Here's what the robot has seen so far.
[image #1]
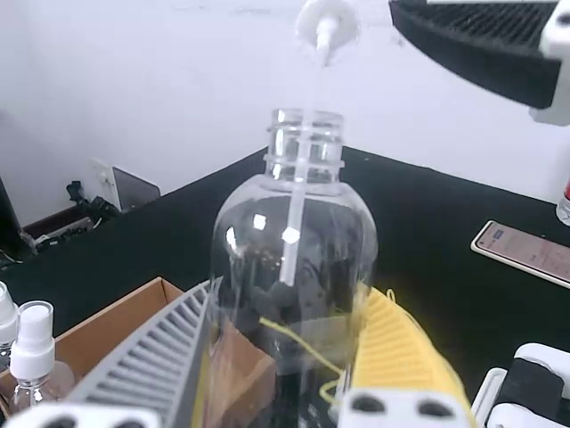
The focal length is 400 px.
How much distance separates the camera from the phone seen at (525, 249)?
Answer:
about 513 mm
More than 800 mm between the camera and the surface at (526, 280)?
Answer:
no
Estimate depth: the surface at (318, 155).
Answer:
about 99 mm
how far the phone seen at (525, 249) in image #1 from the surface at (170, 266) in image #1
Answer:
about 451 mm
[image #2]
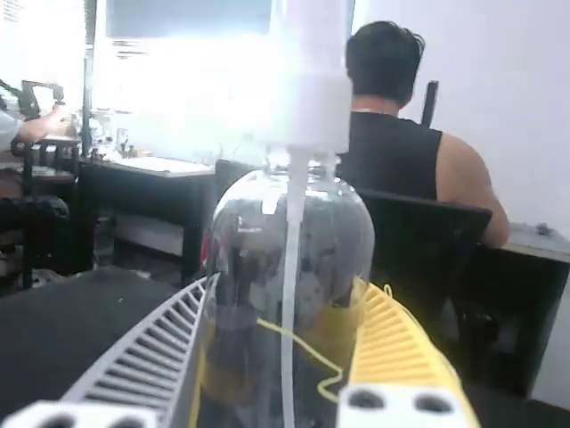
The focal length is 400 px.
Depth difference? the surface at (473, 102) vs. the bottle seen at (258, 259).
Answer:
about 1634 mm
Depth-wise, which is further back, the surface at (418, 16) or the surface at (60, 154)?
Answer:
the surface at (60, 154)
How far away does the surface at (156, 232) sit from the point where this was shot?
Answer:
about 2660 mm
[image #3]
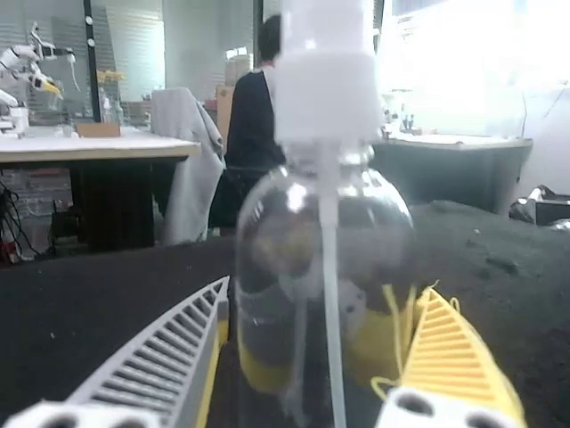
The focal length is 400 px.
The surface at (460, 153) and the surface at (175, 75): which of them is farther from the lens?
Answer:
the surface at (175, 75)
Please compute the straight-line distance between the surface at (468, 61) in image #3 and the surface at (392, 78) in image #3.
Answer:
about 540 mm
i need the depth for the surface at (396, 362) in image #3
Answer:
about 95 mm
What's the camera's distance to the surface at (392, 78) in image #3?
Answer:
about 2796 mm
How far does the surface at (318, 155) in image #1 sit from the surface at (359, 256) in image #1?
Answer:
about 27 mm
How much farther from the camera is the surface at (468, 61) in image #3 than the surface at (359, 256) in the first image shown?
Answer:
2254 mm
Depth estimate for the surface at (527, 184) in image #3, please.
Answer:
about 2141 mm
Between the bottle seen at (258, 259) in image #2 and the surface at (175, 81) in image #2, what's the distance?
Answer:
about 2694 mm
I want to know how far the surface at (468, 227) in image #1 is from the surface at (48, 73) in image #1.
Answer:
about 1425 mm
